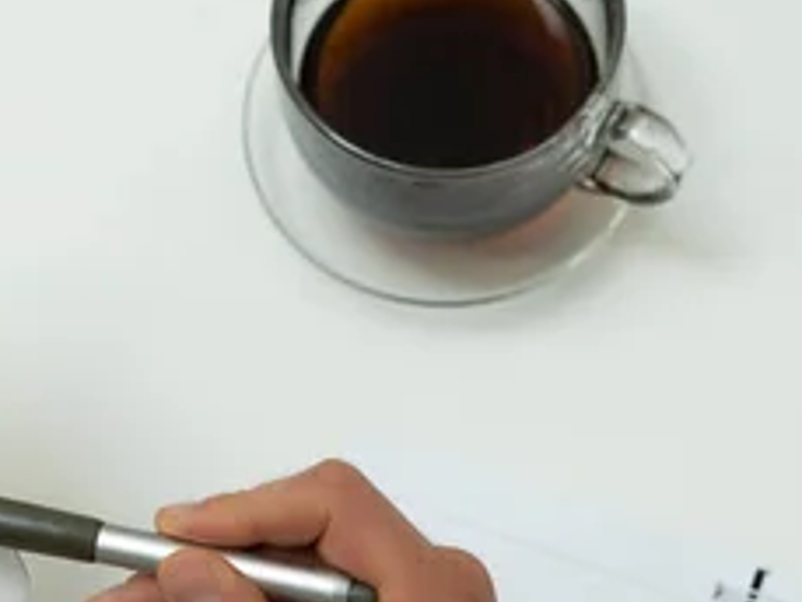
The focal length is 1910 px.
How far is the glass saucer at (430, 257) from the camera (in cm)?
67.5
